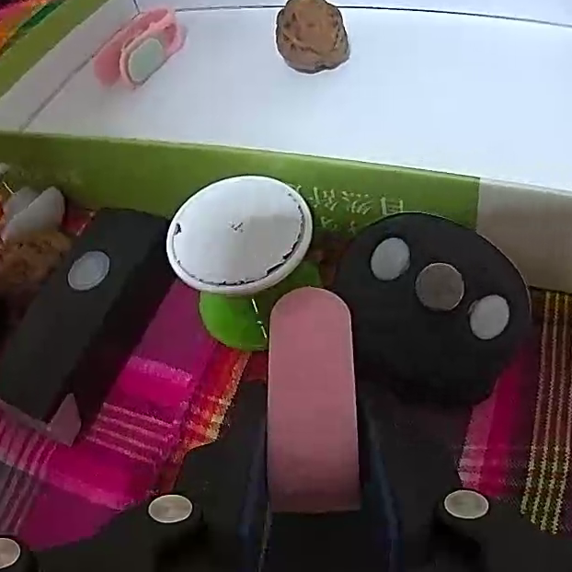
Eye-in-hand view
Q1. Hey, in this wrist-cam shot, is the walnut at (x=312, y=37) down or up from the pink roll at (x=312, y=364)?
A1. up

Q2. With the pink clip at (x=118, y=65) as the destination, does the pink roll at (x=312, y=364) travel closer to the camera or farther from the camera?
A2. farther

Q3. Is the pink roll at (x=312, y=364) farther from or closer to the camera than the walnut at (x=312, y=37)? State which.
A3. closer

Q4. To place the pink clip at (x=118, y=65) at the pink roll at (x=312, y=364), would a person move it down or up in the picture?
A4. down

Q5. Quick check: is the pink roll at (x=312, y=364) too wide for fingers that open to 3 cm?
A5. no

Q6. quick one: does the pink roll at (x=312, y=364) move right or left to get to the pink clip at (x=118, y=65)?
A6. left

